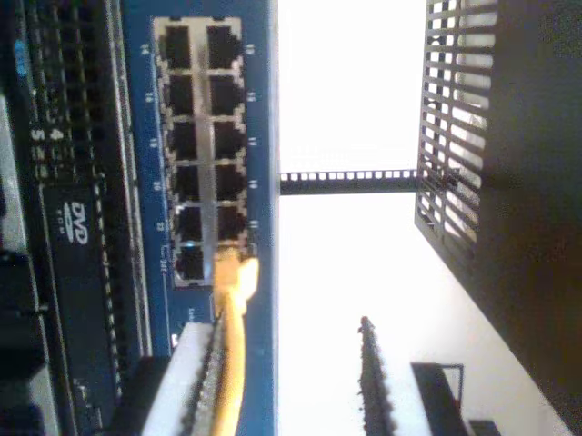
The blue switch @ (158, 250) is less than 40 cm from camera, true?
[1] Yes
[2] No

1

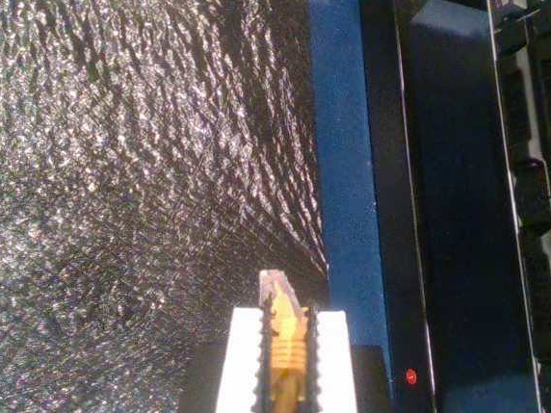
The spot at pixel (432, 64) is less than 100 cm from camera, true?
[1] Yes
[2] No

1

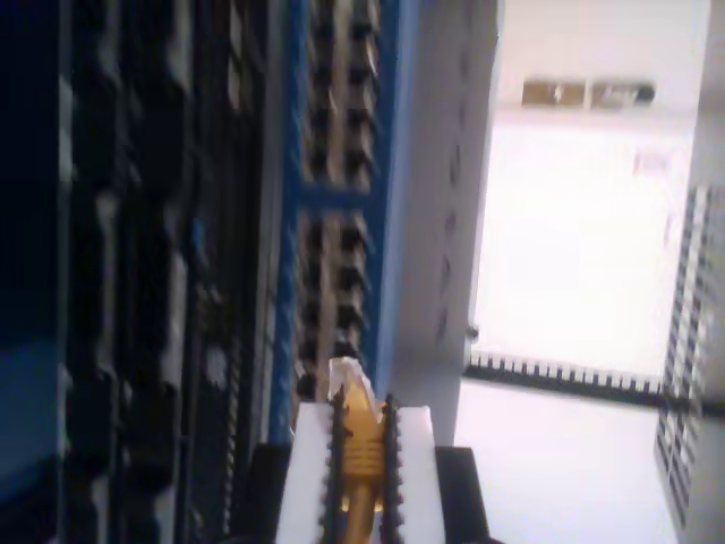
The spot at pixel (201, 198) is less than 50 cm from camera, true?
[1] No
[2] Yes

2

